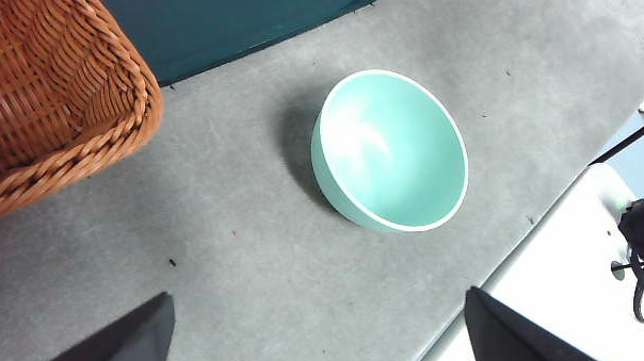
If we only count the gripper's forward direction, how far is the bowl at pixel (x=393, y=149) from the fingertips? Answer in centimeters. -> 27.7 cm
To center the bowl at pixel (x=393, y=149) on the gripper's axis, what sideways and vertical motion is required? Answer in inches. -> right 2.3 in / down 1.5 in
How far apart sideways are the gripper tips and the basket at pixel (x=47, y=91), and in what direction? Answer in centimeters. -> left 16.4 cm
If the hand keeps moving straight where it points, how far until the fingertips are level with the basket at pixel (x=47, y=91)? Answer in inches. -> 7.4 in
